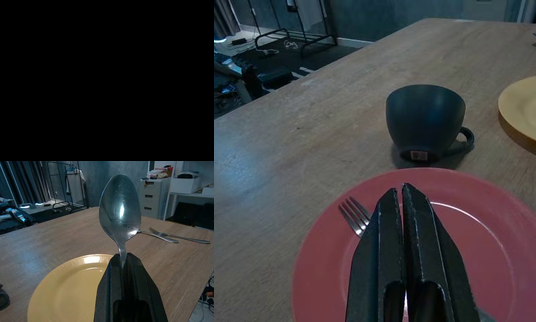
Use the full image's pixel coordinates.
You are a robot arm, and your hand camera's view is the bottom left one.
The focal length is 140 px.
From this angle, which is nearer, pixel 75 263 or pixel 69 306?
pixel 69 306

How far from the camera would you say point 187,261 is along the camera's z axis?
306 mm

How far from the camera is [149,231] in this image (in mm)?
454

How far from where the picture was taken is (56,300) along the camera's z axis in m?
0.22

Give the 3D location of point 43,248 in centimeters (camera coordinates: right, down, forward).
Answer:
(-19.0, 2.6, 41.1)

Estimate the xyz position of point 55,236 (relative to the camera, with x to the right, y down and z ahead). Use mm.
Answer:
(-181, -12, 480)

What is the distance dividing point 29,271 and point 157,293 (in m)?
0.32

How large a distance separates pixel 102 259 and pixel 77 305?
11.2cm

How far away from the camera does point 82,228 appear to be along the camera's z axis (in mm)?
522

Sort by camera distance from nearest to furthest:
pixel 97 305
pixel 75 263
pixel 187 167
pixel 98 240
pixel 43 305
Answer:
pixel 97 305 < pixel 43 305 < pixel 75 263 < pixel 98 240 < pixel 187 167

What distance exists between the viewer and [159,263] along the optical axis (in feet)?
1.00

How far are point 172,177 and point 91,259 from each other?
1460 millimetres

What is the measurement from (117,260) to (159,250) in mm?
295

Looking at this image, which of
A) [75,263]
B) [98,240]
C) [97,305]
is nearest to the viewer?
[97,305]

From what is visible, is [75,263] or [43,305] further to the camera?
[75,263]

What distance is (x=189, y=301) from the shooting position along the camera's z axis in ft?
0.72

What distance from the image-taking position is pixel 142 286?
6.9cm

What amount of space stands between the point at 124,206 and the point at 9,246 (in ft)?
1.50

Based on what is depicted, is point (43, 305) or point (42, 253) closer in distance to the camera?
point (43, 305)

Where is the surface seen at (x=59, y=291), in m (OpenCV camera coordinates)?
(-0.084, 0.091, 0.239)

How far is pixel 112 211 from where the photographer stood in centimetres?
12.5

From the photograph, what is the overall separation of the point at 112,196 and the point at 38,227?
543 millimetres

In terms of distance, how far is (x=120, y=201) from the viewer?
12.4 cm
